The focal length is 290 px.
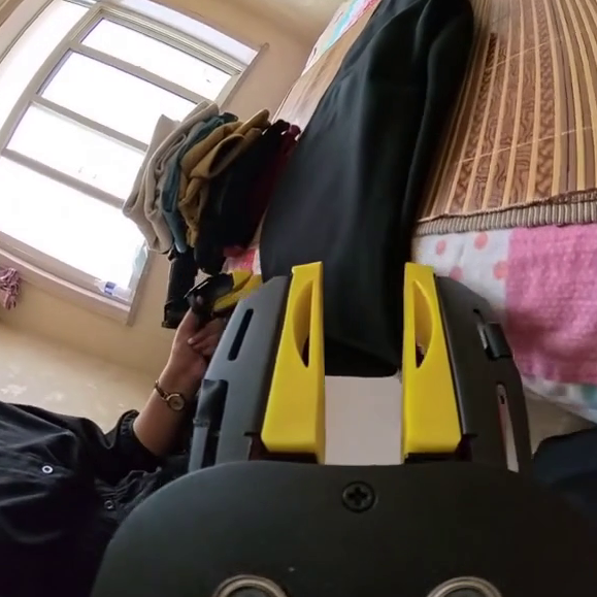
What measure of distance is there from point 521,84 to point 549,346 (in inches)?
6.59

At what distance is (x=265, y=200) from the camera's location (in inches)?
23.34

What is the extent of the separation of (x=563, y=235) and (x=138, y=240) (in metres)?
1.94

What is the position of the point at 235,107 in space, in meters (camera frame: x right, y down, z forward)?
(-0.452, -1.189, 1.590)

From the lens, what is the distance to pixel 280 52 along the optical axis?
1576 mm

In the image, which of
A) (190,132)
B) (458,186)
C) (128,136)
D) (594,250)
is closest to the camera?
(594,250)

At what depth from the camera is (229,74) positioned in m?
1.69

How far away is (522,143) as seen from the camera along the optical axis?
0.11 meters

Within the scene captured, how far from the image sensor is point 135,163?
1.58m

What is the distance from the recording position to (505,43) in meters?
0.13

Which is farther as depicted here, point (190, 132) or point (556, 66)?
point (190, 132)

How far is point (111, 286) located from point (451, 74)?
189.6 cm

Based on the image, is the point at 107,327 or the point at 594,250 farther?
the point at 107,327

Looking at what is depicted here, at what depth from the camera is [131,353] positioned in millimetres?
1608

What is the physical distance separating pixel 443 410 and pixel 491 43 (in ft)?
0.92

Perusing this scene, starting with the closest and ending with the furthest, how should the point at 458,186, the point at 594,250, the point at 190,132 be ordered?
the point at 594,250 < the point at 458,186 < the point at 190,132

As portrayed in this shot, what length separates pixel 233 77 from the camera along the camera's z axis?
1.66m

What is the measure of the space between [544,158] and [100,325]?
77.00 inches

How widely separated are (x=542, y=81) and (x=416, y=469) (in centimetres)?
21.1

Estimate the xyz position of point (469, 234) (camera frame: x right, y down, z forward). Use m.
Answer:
(0.097, -0.036, 0.141)

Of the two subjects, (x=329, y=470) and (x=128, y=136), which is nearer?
(x=329, y=470)

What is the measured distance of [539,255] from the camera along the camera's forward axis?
10.0cm

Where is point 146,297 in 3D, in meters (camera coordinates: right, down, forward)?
(-0.903, 0.007, 1.619)
